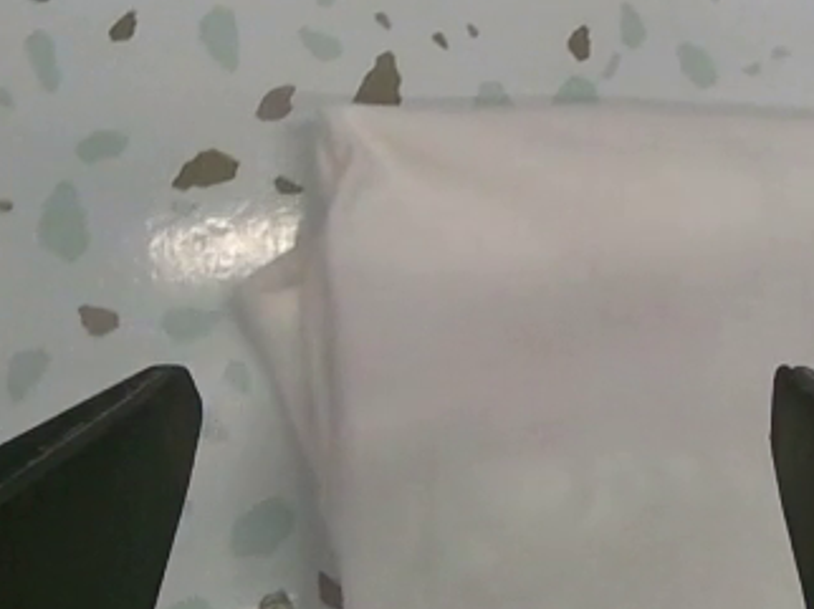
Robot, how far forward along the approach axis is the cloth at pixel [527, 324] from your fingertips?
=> That'd be 110 mm.
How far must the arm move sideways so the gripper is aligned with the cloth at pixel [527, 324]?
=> I'd say 6 mm right.
